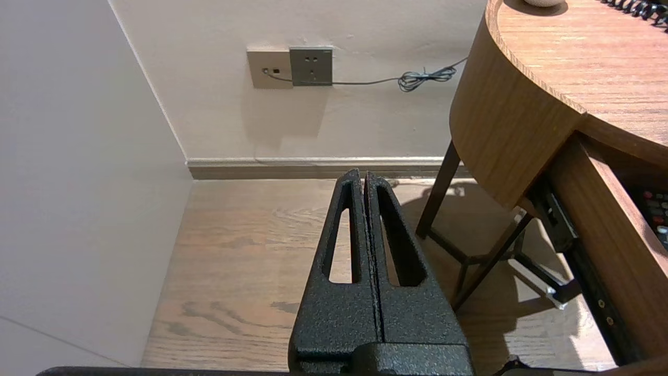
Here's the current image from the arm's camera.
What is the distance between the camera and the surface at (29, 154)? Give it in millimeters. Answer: 396 millimeters
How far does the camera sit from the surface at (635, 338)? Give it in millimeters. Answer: 263 millimeters
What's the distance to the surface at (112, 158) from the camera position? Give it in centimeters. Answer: 55.2 centimeters
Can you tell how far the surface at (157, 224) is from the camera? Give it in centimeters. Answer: 69.6 centimeters
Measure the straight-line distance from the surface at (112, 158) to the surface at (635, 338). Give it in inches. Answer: 26.9 inches
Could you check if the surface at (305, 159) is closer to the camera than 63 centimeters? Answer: no
